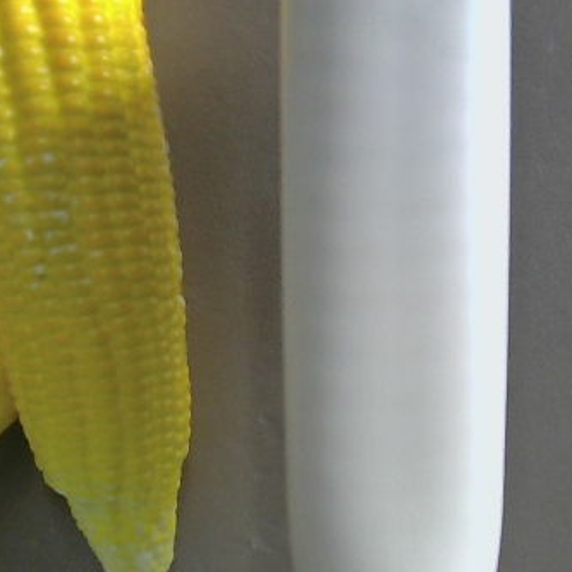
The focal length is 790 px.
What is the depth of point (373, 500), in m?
0.103
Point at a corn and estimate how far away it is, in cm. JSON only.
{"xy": [42, 79], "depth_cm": 16.5}
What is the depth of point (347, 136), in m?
0.104
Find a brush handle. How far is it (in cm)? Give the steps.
Position in the image: (394, 79)
Endpoints: (287, 407), (504, 407)
Apparent size = 504 - 287 = 217 px
True size ~ 3.0 cm
Depth = focal length * true size / apparent size = 790 * 3.0 / 217 = 10.9 cm
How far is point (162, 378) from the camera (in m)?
0.193
